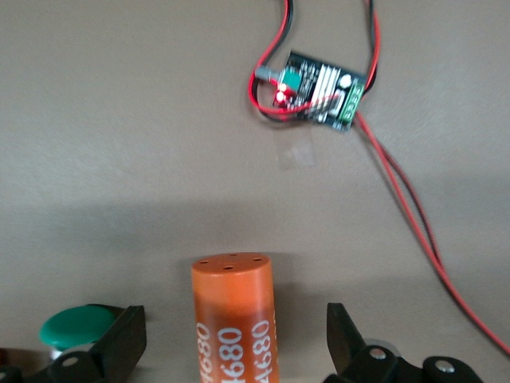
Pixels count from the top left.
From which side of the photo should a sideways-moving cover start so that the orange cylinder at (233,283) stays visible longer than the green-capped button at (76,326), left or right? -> left
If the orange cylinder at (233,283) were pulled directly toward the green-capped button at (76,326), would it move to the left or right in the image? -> left
